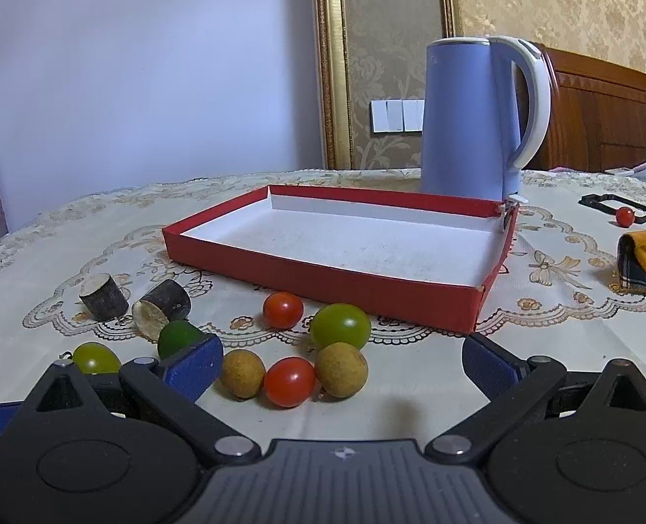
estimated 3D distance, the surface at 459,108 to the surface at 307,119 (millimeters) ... 680
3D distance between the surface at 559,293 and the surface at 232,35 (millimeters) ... 1047
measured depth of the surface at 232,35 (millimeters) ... 905
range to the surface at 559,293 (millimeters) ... 251
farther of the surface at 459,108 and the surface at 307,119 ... surface at 307,119
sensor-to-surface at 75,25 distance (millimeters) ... 812
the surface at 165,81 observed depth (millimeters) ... 938
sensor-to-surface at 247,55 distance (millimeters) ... 933
